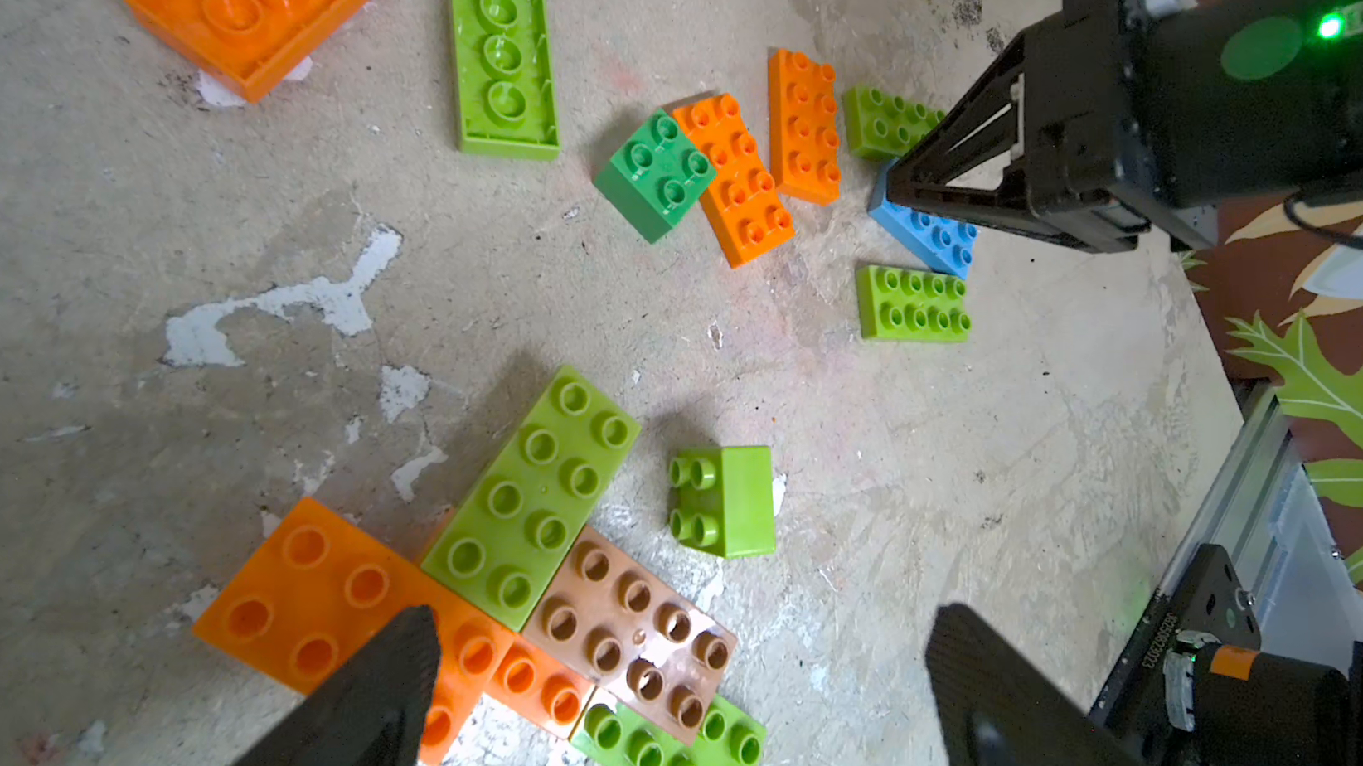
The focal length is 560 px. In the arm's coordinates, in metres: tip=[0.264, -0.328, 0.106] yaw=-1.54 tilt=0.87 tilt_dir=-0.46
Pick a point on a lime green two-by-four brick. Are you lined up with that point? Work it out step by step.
Lime green two-by-four brick: pixel (536, 497)
Going straight down, the gripper lands at: (565, 578)
Error right in the picture ≈ -0.009 m
Error up in the picture ≈ 0.020 m
Picture right, in the arm's axes = (cos(yaw), sin(yaw)) = (cos(-1.54), sin(-1.54)) = (0.031, -1.000)
Picture up, in the arm's axes = (-sin(yaw), cos(yaw)) = (1.000, 0.031)
Move = error right × picture right + error up × picture up = -0.009 × (0.031, -1.000) + 0.020 × (1.000, 0.031) = (0.020, 0.010) m
New position = tip + move = (0.264, -0.328) + (0.020, 0.010) = (0.284, -0.318) m
Length of the move = √(0.020² + 0.010²) = 0.022 m
Lined up (within 0.02 m)? 0.022 ≥ 0.02, so no
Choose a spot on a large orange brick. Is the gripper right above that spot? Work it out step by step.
Large orange brick: pixel (317, 593)
Going straight down, the gripper lands at: (565, 578)
Error right in the picture ≈ -0.059 m
Error up in the picture ≈ 0.001 m
Picture right, in the arm's axes = (cos(yaw), sin(yaw)) = (cos(-1.54), sin(-1.54)) = (0.031, -1.000)
Picture up, in the arm's axes = (-sin(yaw), cos(yaw)) = (1.000, 0.031)
Move = error right × picture right + error up × picture up = -0.059 × (0.031, -1.000) + 0.001 × (1.000, 0.031) = (-0.001, 0.059) m
New position = tip + move = (0.264, -0.328) + (-0.001, 0.059) = (0.263, -0.269) m
Length of the move = √((-0.001)² + 0.059²) = 0.059 m
Lined up (within 0.02 m)? 0.059 ≥ 0.02, so no
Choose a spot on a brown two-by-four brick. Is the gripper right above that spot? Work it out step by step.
Brown two-by-four brick: pixel (628, 632)
Going straight down, the gripper lands at: (565, 578)
Error right in the picture ≈ 0.021 m
Error up in the picture ≈ -0.016 m
Picture right, in the arm's axes = (cos(yaw), sin(yaw)) = (cos(-1.54), sin(-1.54)) = (0.031, -1.000)
Picture up, in the arm's axes = (-sin(yaw), cos(yaw)) = (1.000, 0.031)
Move = error right × picture right + error up × picture up = 0.021 × (0.031, -1.000) + (-0.016) × (1.000, 0.031) = (-0.015, -0.021) m
New position = tip + move = (0.264, -0.328) + (-0.015, -0.021) = (0.249, -0.349) m
Length of the move = √((-0.015)² + (-0.021)²) = 0.026 m
Lined up (within 0.02 m)? 0.026 ≥ 0.02, so no
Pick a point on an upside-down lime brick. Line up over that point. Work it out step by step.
Upside-down lime brick: pixel (502, 55)
Going straight down, the gripper lands at: (565, 578)
Error right in the picture ≈ -0.029 m
Error up in the picture ≈ 0.158 m
Picture right, in the arm's axes = (cos(yaw), sin(yaw)) = (cos(-1.54), sin(-1.54)) = (0.031, -1.000)
Picture up, in the arm's axes = (-sin(yaw), cos(yaw)) = (1.000, 0.031)
Move = error right × picture right + error up × picture up = -0.029 × (0.031, -1.000) + 0.158 × (1.000, 0.031) = (0.157, 0.034) m
New position = tip + move = (0.264, -0.328) + (0.157, 0.034) = (0.421, -0.294) m
Length of the move = √(0.157² + 0.034²) = 0.161 m
Lined up already (within 0.02 m)? 0.161 ≥ 0.02, so no
